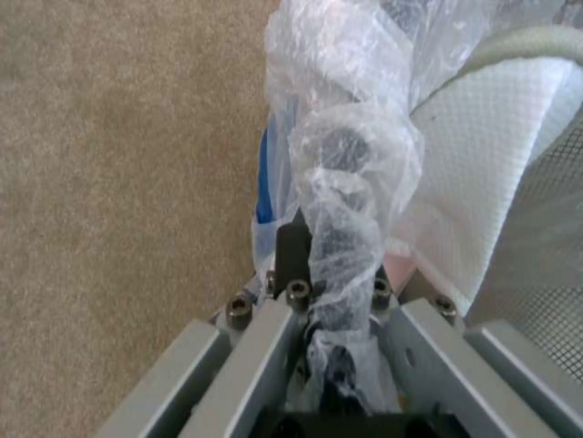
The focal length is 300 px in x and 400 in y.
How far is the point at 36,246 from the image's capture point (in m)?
0.31

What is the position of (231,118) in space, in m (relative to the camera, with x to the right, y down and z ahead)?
(-0.073, -0.095, 0.368)

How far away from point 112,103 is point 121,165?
0.201 feet

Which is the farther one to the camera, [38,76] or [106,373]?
[38,76]

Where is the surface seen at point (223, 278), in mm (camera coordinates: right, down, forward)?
(-74, 48, 330)

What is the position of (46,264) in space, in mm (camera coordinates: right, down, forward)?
(-257, 34, 307)

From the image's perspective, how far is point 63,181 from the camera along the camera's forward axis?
12.78 inches

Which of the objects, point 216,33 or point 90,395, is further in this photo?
point 216,33

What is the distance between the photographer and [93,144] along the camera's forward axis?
1.106 ft

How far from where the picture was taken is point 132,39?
14.47 inches

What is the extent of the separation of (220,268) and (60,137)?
0.21 m

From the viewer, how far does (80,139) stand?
33.6 centimetres

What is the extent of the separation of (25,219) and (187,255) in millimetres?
172

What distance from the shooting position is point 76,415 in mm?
287

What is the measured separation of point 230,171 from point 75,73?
0.669 feet

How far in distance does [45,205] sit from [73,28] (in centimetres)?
16.9

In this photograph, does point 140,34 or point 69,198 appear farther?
point 140,34

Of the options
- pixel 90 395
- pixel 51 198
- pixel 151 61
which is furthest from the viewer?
pixel 151 61

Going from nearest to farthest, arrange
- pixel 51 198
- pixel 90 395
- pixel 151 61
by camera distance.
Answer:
pixel 90 395, pixel 51 198, pixel 151 61

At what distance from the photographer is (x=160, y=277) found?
1.055ft

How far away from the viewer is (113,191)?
0.33 metres

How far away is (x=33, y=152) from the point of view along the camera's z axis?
0.33 metres

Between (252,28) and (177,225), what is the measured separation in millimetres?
222
